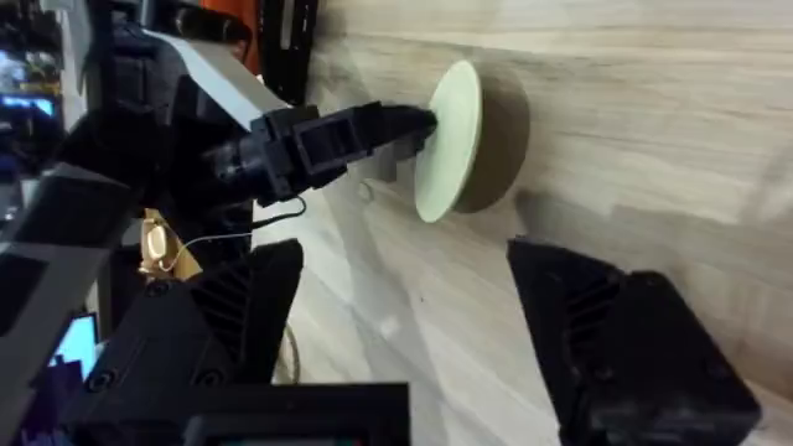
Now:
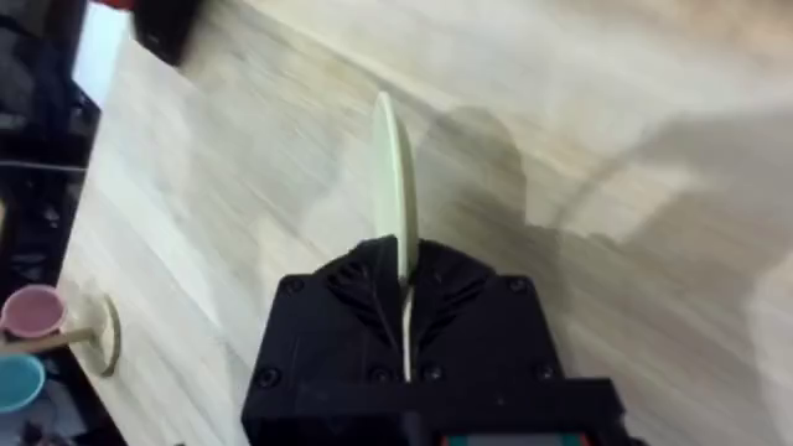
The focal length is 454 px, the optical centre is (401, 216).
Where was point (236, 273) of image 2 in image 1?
[376, 268]
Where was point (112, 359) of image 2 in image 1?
[294, 373]
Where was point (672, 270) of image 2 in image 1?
out of view
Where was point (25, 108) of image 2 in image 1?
hidden
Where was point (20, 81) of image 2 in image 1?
hidden
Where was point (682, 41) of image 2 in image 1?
out of view
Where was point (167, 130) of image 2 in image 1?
hidden
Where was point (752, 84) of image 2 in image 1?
out of view
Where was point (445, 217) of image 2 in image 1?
[550, 152]
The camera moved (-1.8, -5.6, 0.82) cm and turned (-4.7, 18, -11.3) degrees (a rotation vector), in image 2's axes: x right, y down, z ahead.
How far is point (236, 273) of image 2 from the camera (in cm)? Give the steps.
Match in image 1: (376, 268)
Lens distortion: small
With the camera's turn undone = (376, 268) rotated by (4.7, -18, 11.3) degrees = (220, 212)
Shift in y = 212 - 273 = -61 px
Pixels from centre = 212 - 216 = -4 px
Depth = (focal length * move down - pixels from centre * move ahead) / shift = (454 * (-5.6) - (-4) * 0.82) / (-61) = (-2542.4 - (-3.28)) / (-61) = -2539.12 / (-61) = 41.6 cm
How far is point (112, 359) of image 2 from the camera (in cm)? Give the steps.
Match in image 1: (294, 373)
Lens distortion: small
With the camera's turn undone = (294, 373) rotated by (4.7, -18, 11.3) degrees = (101, 310)
Shift in y = 310 - 359 = -49 px
Pixels from centre = 310 - 216 = 94 px
Depth = (focal length * move down - pixels from centre * move ahead) / shift = (454 * (-5.6) - 94 * 0.82) / (-49) = (-2542.4 - 77.08) / (-49) = -2619.48 / (-49) = 53.5 cm
